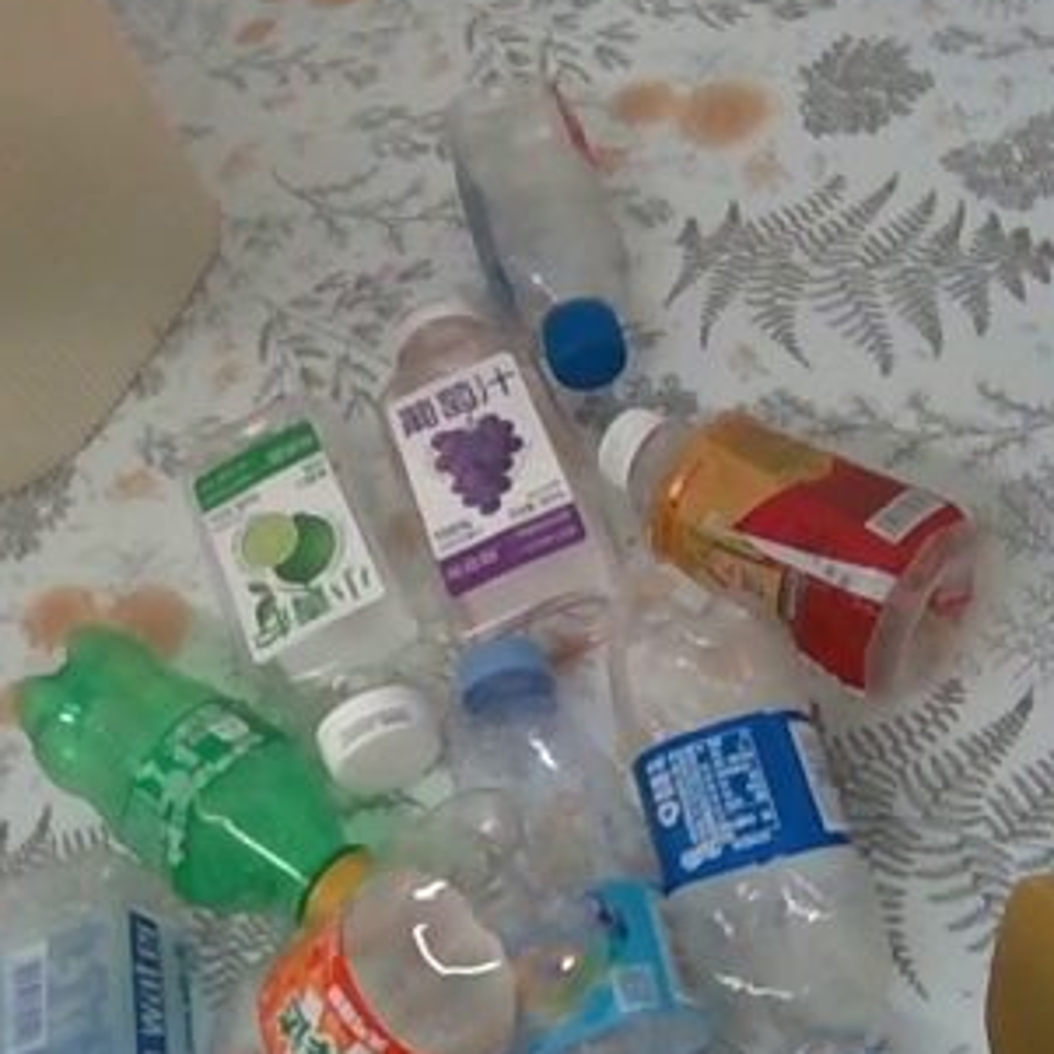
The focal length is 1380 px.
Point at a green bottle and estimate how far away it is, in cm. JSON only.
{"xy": [187, 775], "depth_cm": 44.1}
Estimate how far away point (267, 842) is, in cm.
43.5
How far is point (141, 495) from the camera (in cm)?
60.1
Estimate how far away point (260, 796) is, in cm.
44.0
